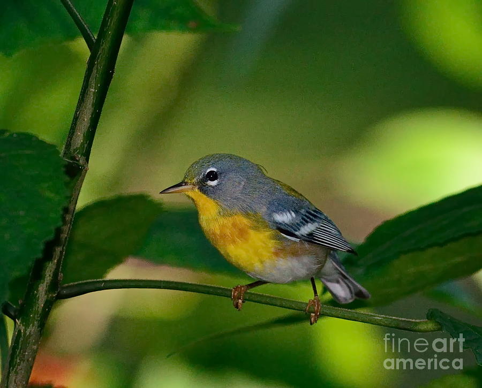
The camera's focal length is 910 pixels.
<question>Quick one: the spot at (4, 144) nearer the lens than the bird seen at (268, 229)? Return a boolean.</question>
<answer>True</answer>
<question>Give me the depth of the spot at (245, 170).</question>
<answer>37.5 cm</answer>
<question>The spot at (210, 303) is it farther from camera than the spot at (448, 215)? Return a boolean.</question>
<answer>True</answer>
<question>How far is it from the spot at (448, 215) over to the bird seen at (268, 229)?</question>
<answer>9.2 cm</answer>
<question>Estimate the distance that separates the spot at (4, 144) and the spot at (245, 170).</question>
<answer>16.4 cm</answer>
